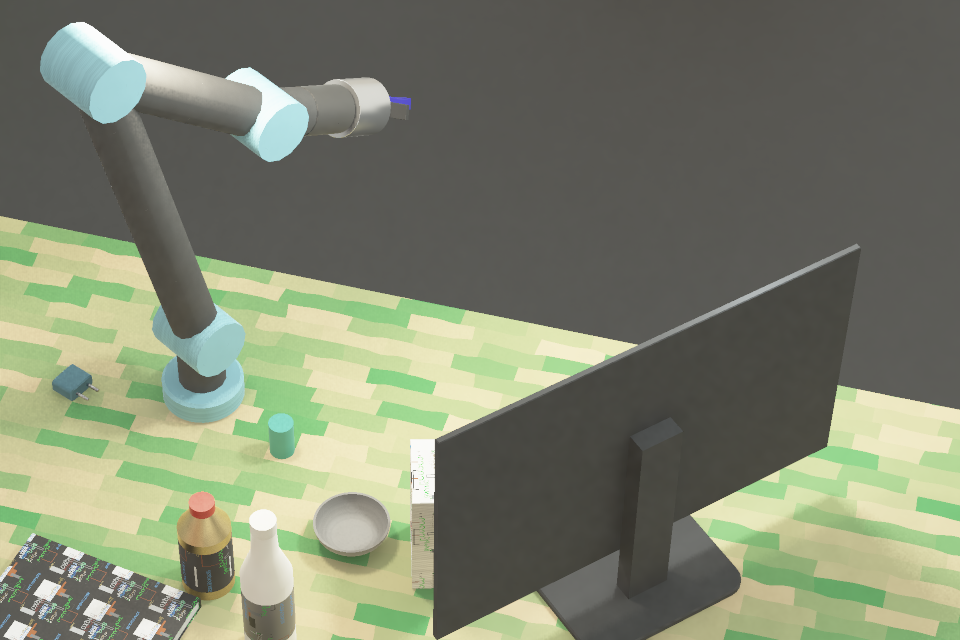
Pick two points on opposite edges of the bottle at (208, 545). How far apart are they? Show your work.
Actual span ≈ 6.1 cm
Edges: (179, 548), (232, 543)
Span in pixels = √((232 − 179)² + (548 − 543)²) = 53 px
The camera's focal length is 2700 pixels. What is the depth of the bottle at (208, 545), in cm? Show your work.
Distance = focal length × actual span ÷ span in pixels = 2700 × 6.1 ÷ 53 = 310.8 cm
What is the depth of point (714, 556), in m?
3.23
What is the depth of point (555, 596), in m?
3.19
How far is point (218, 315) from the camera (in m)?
3.29
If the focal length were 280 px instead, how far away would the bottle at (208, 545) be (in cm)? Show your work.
Distance = focal length × actual span ÷ span in pixels = 280 × 6.1 ÷ 53 = 32.2 cm
